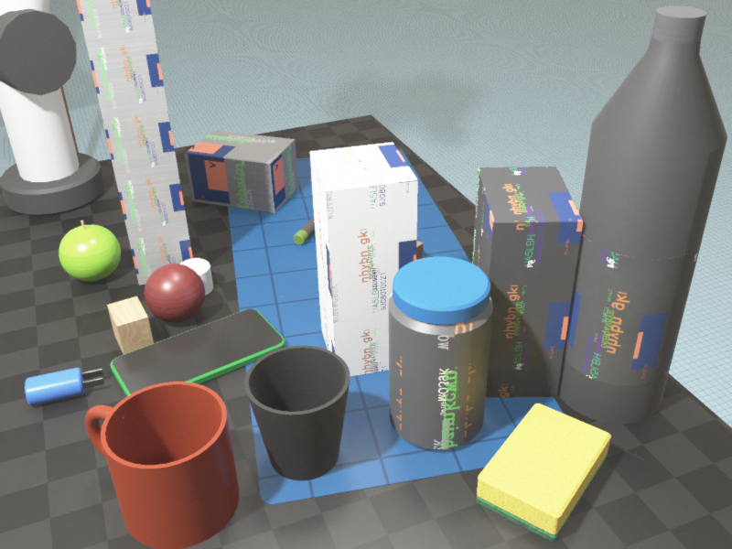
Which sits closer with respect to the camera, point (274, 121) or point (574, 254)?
point (574, 254)

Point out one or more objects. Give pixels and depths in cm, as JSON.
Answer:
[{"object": "mug", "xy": [175, 489], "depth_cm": 49.1}, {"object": "sponge", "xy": [543, 470], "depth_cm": 53.7}, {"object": "bottle", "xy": [641, 225], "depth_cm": 51.7}, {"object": "cup", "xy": [297, 390], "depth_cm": 59.4}]

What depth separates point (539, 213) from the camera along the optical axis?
558mm

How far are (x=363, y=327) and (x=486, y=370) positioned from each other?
0.390ft

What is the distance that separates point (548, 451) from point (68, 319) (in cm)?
47.5

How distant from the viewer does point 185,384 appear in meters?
0.55

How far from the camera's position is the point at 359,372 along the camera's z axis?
667 mm

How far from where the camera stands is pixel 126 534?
1.746 ft

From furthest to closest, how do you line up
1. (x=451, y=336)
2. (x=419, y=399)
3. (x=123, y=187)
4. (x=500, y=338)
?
(x=123, y=187)
(x=500, y=338)
(x=419, y=399)
(x=451, y=336)

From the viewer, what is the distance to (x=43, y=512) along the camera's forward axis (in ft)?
1.80

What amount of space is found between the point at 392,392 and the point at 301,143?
0.60 metres

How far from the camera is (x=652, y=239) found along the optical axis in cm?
52.1

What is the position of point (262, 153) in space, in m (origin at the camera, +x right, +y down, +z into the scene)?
(-0.124, -0.145, 0.913)

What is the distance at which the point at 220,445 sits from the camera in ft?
1.66

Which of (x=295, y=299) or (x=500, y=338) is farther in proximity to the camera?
(x=295, y=299)

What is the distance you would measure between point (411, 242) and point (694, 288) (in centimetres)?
144.6

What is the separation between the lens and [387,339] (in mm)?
654

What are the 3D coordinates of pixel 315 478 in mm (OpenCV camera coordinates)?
(-38, 152, 570)
